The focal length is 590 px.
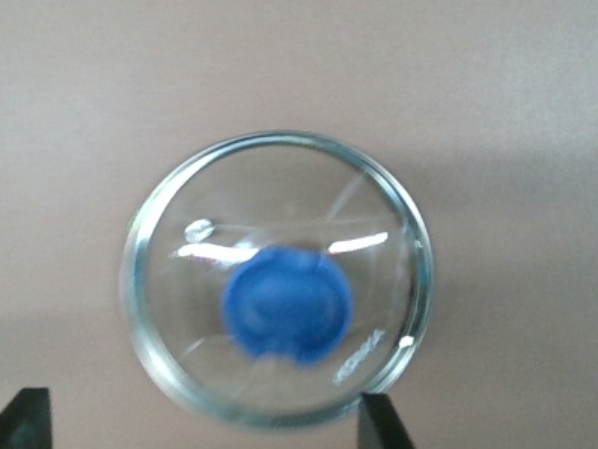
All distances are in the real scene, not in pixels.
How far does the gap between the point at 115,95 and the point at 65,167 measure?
0.05 meters

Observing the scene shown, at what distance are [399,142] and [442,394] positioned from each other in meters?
0.15

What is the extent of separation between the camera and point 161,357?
336 mm

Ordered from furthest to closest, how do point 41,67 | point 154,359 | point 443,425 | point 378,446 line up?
point 443,425
point 154,359
point 41,67
point 378,446

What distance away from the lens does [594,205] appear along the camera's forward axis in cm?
35.3

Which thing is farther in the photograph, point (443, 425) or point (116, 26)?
point (443, 425)

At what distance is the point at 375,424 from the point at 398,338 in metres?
0.22

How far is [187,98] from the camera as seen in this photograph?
0.32 metres

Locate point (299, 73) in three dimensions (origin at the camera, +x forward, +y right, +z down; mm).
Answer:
(326, -1, -85)

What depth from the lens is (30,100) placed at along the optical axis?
1.021ft

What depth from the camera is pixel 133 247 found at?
12.87 inches

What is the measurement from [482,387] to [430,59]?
19.4cm

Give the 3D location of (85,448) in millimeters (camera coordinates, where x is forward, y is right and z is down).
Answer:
(338, -127, 133)

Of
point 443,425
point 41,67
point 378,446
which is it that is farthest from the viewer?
point 443,425

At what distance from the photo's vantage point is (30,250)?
12.64 inches

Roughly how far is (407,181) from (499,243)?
6.5cm

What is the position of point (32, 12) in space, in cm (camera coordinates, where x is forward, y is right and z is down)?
(30.6, -14.7, -11.7)

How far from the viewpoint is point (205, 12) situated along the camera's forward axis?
316 millimetres

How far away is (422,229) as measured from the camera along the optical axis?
0.34 m

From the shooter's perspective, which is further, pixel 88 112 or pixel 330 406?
pixel 330 406

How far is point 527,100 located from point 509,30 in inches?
1.58

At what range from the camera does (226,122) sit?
32.5 cm

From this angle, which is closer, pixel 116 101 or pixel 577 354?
pixel 116 101
